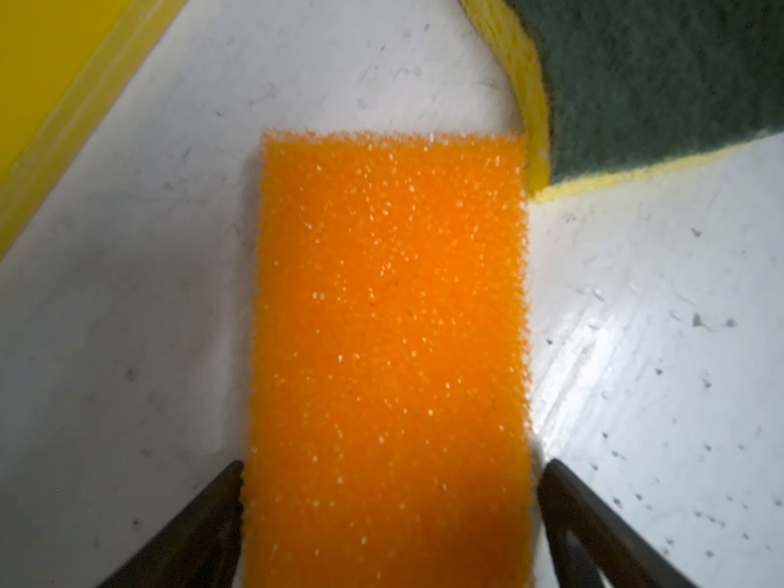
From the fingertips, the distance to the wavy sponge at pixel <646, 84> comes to 4.6 inches.
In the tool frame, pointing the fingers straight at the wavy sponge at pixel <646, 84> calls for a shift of 2.5 inches right and 3.7 inches up.
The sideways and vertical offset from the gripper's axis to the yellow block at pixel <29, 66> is 4.2 inches left and 3.9 inches up.
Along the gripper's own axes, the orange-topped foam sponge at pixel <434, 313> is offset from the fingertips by 0.4 inches right, 1.8 inches up and 0.3 inches forward.
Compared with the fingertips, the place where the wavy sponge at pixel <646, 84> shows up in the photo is higher.
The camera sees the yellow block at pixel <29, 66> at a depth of 3.8 inches.
